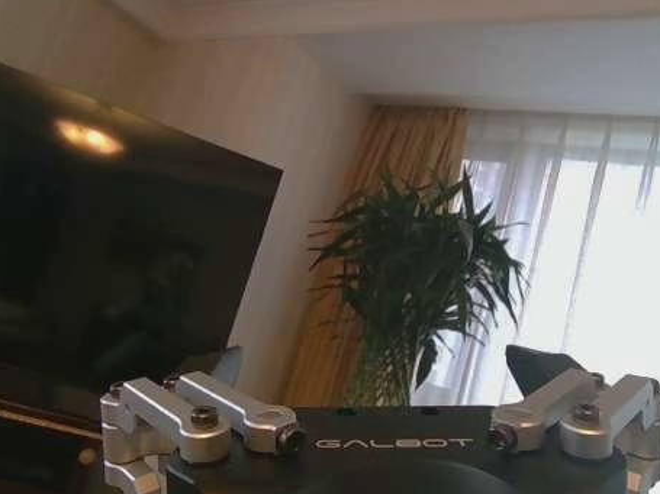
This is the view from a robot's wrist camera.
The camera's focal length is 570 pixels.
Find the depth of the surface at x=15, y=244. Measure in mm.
The depth of the surface at x=15, y=244 is 1826 millimeters.
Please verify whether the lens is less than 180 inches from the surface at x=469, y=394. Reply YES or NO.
YES
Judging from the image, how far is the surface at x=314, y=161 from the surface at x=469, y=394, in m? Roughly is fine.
The distance separating the surface at x=314, y=161 and the surface at x=469, y=394 is roughly 1.23 meters.
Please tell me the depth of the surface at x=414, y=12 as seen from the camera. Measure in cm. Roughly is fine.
The camera sees the surface at x=414, y=12 at a depth of 201 centimeters.
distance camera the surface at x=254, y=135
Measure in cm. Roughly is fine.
The estimated depth of the surface at x=254, y=135 from the camera is 230 centimeters.
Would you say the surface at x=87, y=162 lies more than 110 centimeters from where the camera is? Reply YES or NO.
YES
